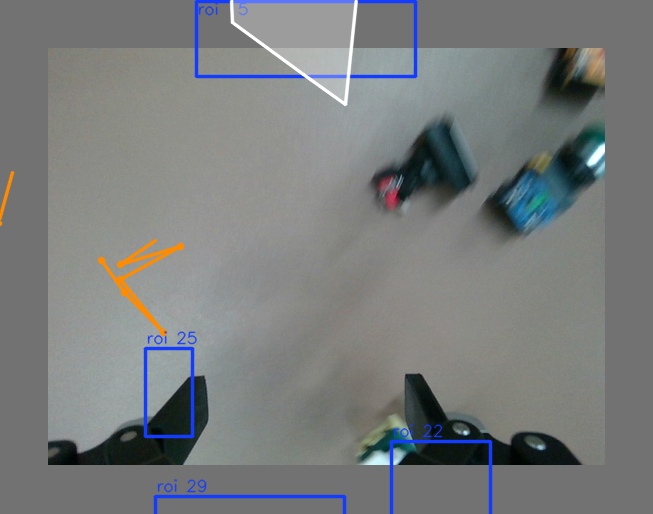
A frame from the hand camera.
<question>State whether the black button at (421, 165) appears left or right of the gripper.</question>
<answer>My answer: right.</answer>
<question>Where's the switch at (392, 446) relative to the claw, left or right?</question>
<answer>Easy: right.</answer>
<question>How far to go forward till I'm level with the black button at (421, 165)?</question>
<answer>8 centimetres from the fingertips.</answer>
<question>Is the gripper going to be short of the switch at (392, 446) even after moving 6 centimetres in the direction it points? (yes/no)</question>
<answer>Yes.</answer>
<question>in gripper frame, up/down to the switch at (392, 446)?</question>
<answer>Looks like 11 centimetres down.</answer>
